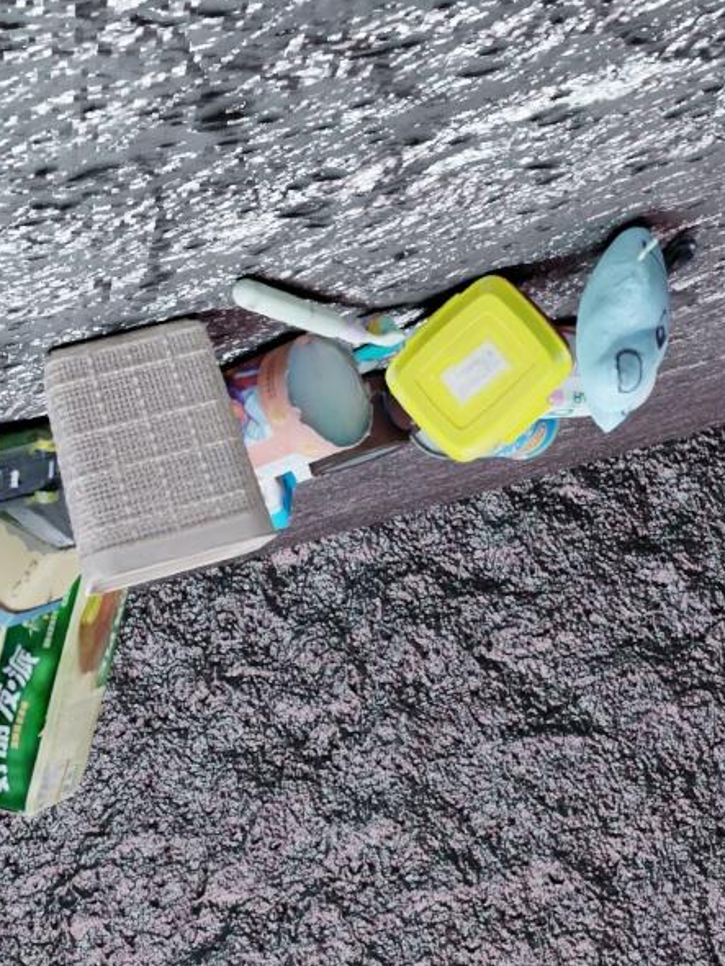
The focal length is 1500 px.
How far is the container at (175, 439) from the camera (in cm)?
72.5
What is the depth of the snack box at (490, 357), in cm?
85.0
